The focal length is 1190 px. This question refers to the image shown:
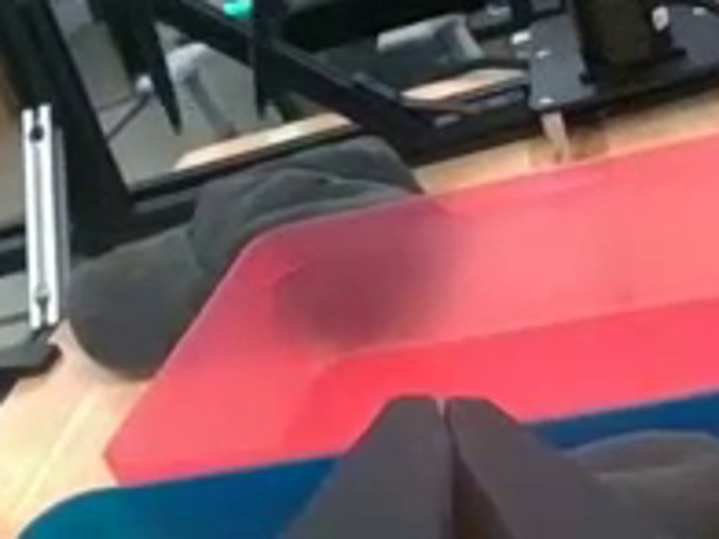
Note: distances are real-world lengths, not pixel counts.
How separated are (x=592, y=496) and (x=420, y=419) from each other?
0.78 inches

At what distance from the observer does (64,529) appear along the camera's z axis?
0.365 meters

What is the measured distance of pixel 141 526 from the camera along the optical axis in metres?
0.375

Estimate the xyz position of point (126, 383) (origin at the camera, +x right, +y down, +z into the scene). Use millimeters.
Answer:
(-121, 58, 612)

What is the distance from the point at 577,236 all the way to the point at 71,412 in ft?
0.889

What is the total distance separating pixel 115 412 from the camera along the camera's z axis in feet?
1.913

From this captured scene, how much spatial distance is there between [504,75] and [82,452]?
16.72 inches

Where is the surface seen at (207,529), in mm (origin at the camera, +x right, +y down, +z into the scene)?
(-48, 81, 372)

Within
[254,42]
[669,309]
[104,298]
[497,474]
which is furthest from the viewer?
[254,42]

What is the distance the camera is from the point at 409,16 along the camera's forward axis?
1.081 meters

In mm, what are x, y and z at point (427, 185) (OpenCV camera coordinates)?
(41, -52, 724)

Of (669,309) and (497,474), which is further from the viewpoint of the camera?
(669,309)

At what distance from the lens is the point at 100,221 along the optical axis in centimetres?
80.4

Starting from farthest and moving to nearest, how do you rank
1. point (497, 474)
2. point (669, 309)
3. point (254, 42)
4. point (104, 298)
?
point (254, 42) > point (104, 298) > point (669, 309) > point (497, 474)

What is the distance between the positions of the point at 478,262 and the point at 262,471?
0.616 feet

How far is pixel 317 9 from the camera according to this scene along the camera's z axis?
108.1cm

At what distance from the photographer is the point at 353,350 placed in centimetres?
54.6

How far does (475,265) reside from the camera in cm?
51.7

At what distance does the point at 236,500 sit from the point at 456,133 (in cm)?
43.5

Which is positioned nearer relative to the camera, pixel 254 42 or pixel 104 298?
pixel 104 298

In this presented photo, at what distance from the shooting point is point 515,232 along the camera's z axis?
507 mm

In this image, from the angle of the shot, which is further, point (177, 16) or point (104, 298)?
point (177, 16)

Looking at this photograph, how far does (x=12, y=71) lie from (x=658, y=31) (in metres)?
0.410
